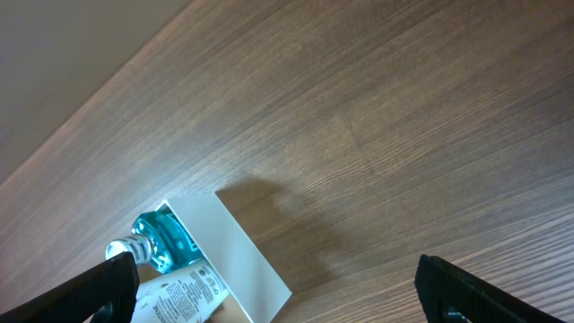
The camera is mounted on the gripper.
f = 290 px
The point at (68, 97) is 3.1 cm above the tabletop.
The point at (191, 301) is 13.5 cm above the tabletop.
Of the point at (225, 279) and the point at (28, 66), the point at (225, 279) is lower.
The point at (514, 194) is 0.0 cm above the tabletop.
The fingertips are 29.1 cm off the tabletop.
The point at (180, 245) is 11.1 cm above the tabletop.
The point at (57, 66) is 8.4 cm above the tabletop.
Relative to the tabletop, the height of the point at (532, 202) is 0.0 cm.
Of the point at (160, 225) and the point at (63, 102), the point at (160, 225) is higher.
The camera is 38.1 cm above the tabletop.
